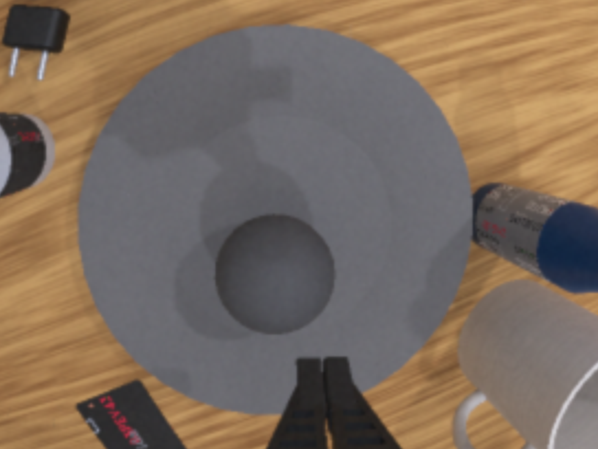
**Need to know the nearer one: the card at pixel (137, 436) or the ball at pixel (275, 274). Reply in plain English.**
The nearer one is the ball.

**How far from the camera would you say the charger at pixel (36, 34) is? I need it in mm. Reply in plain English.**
Its depth is about 214mm.

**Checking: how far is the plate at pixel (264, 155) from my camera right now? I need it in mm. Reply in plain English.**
About 263mm.

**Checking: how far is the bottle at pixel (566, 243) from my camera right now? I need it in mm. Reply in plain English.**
Approximately 198mm.

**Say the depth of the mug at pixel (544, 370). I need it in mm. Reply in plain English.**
Approximately 224mm.

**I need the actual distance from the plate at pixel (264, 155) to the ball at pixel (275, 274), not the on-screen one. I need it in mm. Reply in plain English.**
Around 79mm.

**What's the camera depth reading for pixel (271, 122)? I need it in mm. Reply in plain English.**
Maybe 260mm.

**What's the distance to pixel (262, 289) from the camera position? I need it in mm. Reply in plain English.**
Roughly 214mm.

